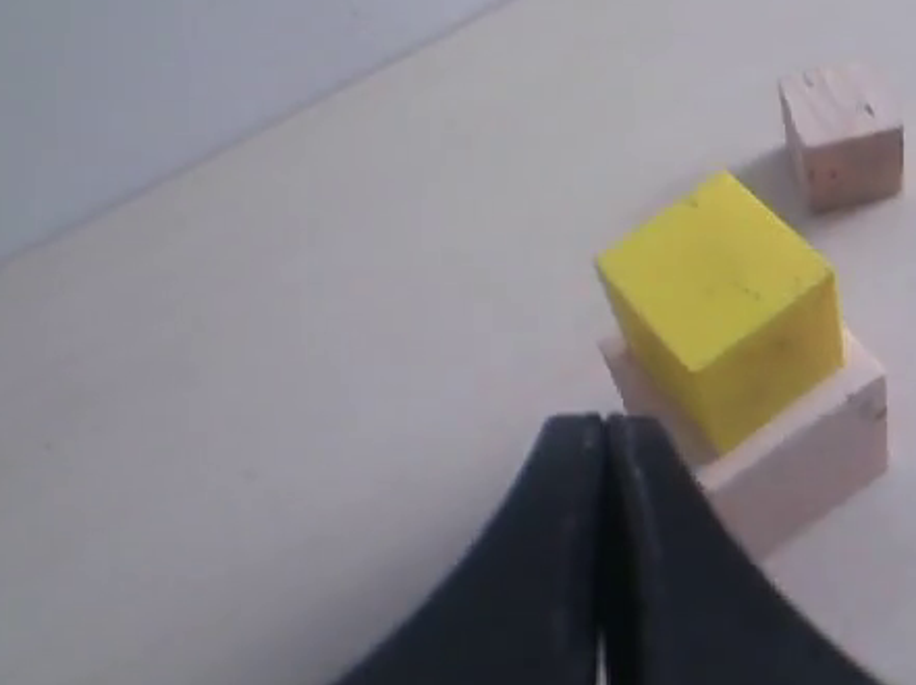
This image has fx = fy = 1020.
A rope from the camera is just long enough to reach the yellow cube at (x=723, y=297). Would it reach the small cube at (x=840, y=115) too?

no

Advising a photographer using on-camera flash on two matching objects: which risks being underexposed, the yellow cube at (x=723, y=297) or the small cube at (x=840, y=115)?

the small cube

